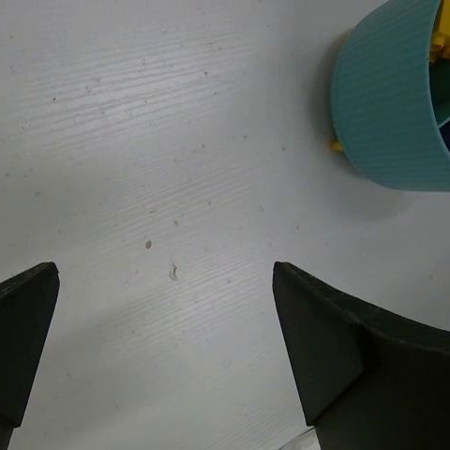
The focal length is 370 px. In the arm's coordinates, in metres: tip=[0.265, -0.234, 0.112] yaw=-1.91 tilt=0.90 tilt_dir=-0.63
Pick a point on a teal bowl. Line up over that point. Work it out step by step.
Teal bowl: at (385, 126)
Going straight down, the gripper lands at: (117, 249)
Error right in the image ≈ 0.169 m
Error up in the image ≈ 0.080 m
Image right, in the arm's axes = (cos(yaw), sin(yaw)) = (cos(-1.91), sin(-1.91)) = (-0.333, -0.943)
Image up, in the arm's axes = (-sin(yaw), cos(yaw)) = (0.943, -0.333)
Move = error right · image right + error up · image up = 0.169 · (-0.333, -0.943) + 0.080 · (0.943, -0.333) = (0.019, -0.186) m
Goal = tip + move = (0.265, -0.234) + (0.019, -0.186) = (0.284, -0.420) m
Distance to move = √(0.019² + (-0.186)²) = 0.187 m
Lined up to begin with (within 0.02 m)? 0.187 ≥ 0.02, so no
